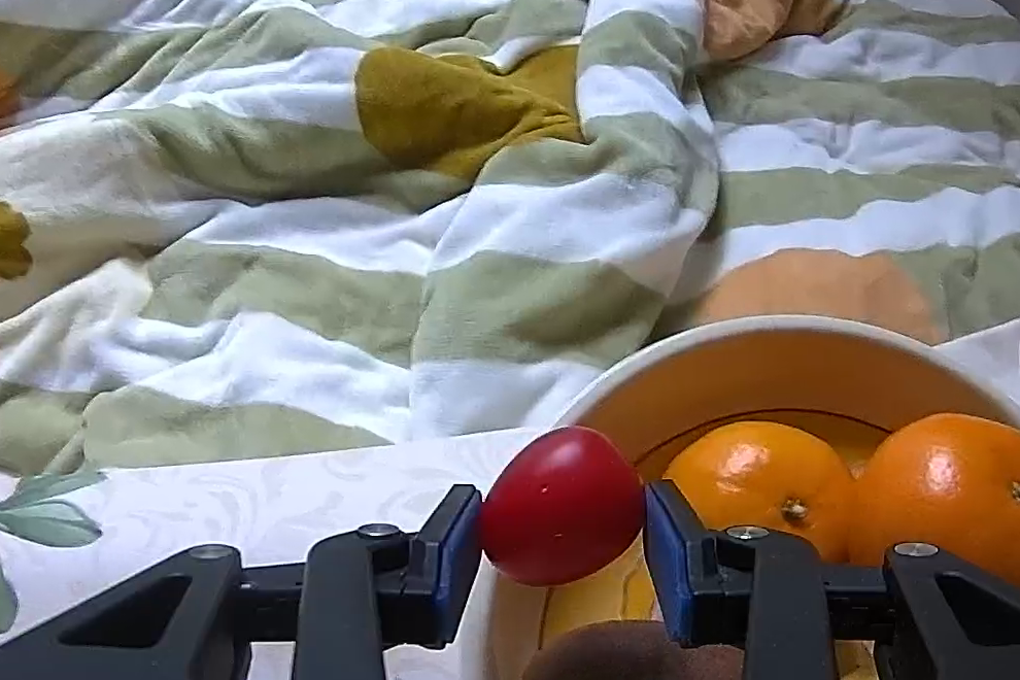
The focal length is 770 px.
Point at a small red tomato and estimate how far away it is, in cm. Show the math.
Pixel: (561, 512)
Edge pixels: (495, 564), (623, 459)
Apparent span = √((623 − 495)² + (564 − 459)²) = 166 px
Actual span ≈ 3.2 cm
Depth = focal length × actual span / apparent span = 770 × 3.2 / 166 = 14.8 cm
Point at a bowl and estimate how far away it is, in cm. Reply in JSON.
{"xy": [847, 382], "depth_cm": 23.0}
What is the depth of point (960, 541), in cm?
13.6
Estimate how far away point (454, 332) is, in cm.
42.2
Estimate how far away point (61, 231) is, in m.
0.457
